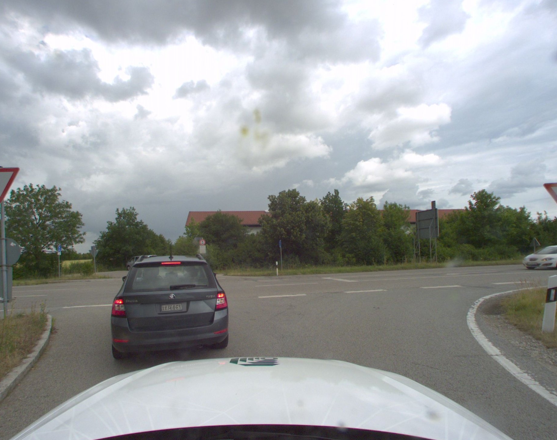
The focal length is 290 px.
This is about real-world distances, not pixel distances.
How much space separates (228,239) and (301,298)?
91.1ft

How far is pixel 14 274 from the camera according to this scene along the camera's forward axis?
22987 millimetres

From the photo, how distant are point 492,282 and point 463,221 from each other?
29.6 meters

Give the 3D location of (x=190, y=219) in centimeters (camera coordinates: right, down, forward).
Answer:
(-1493, -7, 4856)

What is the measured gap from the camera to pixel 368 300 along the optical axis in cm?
843

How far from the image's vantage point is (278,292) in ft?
34.8

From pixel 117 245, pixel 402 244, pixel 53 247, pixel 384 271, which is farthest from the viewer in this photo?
pixel 117 245

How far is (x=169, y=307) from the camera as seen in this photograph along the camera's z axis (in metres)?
3.43

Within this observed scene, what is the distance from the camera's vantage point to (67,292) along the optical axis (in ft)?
41.8

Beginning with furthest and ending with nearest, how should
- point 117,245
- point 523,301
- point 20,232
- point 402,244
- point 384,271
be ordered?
point 117,245 → point 402,244 → point 20,232 → point 384,271 → point 523,301

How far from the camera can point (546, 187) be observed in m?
7.00

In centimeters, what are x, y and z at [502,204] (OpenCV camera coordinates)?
(2481, -155, 3574)

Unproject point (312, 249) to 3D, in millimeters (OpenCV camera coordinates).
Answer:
(3789, 3366, 33918)

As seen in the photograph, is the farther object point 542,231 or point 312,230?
point 542,231

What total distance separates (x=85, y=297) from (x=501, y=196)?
141 feet

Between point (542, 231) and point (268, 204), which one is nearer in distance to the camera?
point (268, 204)

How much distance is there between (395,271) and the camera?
22.2 m

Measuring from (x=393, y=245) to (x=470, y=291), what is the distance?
23.2 metres

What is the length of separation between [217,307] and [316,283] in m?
10.4

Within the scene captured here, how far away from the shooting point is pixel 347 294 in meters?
9.69

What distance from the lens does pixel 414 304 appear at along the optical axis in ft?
25.6

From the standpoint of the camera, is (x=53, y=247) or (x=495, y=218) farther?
(x=495, y=218)

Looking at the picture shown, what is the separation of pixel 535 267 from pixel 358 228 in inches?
599
